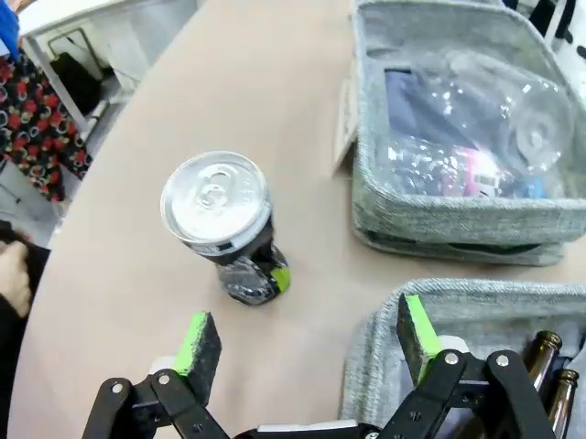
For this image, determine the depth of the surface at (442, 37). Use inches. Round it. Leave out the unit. 14
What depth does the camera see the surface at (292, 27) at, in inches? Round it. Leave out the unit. 18
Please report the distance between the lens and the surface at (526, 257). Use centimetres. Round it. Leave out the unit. 25
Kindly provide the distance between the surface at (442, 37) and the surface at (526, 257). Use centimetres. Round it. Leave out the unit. 29
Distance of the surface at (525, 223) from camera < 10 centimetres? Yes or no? No
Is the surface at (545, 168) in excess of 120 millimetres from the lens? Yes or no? Yes
